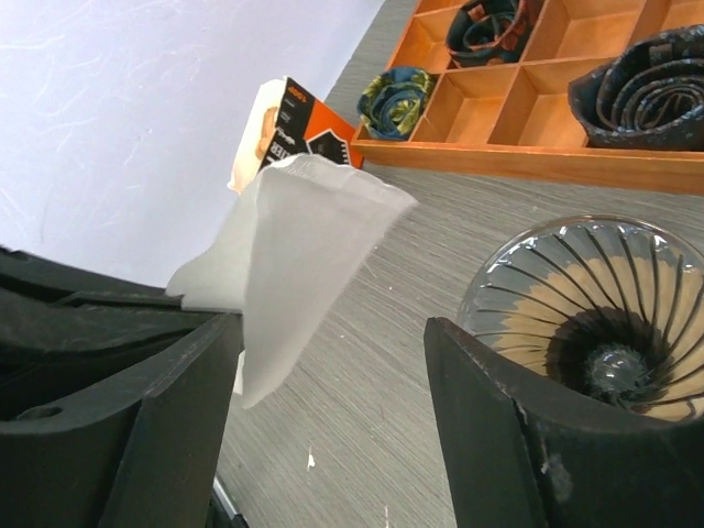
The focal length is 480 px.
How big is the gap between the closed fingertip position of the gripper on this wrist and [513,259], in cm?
12.7

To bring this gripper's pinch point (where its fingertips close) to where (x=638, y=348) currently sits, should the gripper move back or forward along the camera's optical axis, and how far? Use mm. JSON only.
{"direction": "forward", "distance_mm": 95}

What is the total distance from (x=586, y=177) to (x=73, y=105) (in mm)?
567

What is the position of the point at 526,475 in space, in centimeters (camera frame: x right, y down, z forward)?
(2.6, 3.2, 7.2)

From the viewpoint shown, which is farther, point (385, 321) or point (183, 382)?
point (385, 321)

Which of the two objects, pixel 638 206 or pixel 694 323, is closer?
pixel 694 323

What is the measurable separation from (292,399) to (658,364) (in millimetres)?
370

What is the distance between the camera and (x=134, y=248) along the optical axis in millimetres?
671

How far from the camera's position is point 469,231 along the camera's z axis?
0.453m

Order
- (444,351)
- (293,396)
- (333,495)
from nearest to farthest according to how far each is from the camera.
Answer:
(444,351) → (333,495) → (293,396)

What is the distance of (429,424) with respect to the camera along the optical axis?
404 mm

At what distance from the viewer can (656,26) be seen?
0.398 meters

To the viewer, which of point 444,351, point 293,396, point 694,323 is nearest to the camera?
point 444,351

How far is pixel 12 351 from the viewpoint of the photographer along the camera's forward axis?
0.291 feet

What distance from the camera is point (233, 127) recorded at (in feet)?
2.281

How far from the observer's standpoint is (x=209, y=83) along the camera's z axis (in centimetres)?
65.0

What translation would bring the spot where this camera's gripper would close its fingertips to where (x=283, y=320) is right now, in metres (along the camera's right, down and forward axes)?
(-0.016, -0.001, 0.008)

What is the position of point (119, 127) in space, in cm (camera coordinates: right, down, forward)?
(-29.9, -17.6, 60.2)

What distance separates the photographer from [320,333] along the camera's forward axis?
0.524 metres

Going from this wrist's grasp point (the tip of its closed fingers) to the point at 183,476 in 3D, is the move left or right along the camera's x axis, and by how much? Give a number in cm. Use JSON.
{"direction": "left", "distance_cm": 2.8}

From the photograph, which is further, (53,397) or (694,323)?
(694,323)

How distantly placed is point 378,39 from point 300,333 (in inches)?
24.05

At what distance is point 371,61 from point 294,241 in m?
0.585

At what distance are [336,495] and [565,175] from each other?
34.6 centimetres

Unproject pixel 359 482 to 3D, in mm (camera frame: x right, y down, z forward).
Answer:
(6, 196, 423)

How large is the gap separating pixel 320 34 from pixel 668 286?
0.658 meters

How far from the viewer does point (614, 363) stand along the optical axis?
0.254 metres
